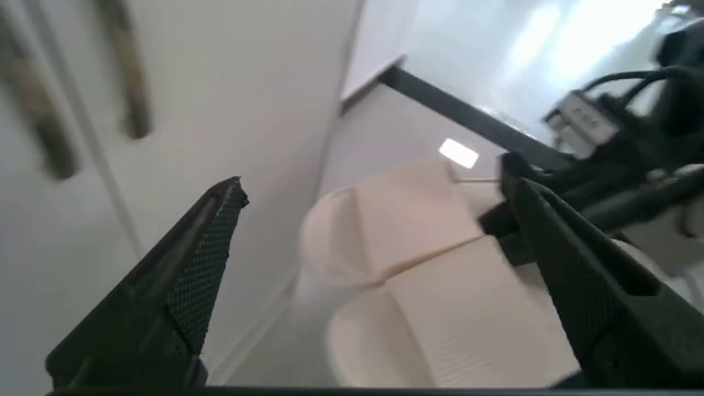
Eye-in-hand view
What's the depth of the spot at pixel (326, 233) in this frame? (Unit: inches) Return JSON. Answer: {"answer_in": 11.0}
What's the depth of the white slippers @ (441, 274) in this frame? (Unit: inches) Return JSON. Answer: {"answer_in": 9.5}
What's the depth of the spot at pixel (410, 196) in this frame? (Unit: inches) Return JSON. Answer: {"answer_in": 10.7}
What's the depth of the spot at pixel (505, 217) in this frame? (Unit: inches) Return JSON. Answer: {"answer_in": 10.2}
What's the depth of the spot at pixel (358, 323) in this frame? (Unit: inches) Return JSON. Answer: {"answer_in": 9.9}
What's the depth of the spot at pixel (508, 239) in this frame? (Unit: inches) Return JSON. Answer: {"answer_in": 10.0}
